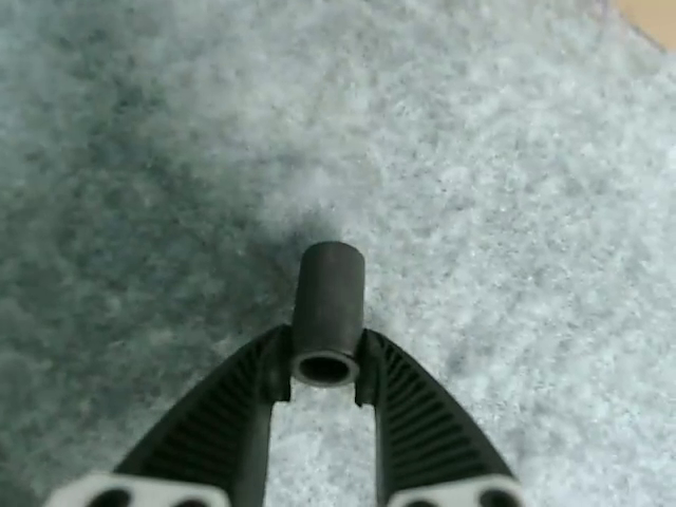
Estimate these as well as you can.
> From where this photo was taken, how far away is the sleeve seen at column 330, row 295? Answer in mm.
Somewhere near 119 mm.
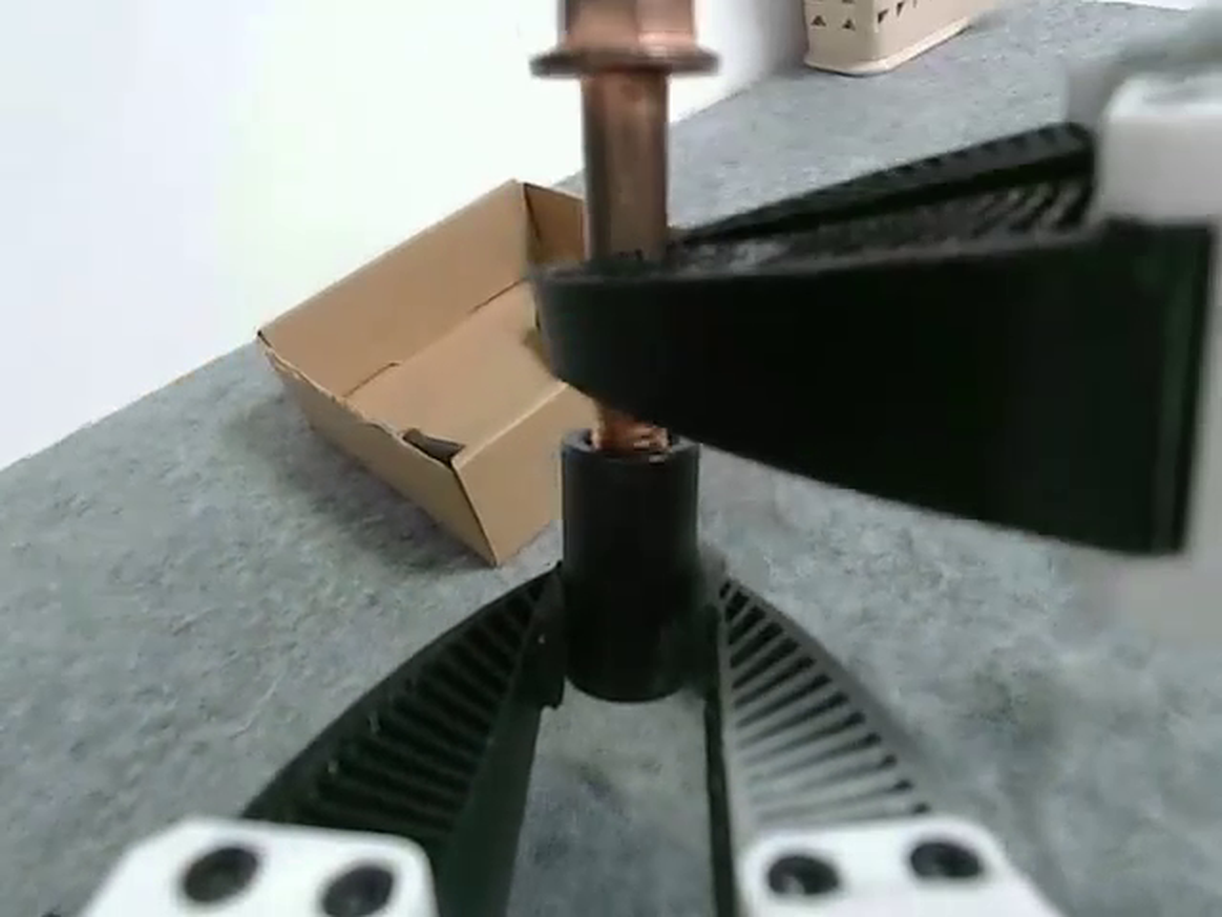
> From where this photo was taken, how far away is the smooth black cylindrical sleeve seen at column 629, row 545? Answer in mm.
Somewhere near 111 mm.
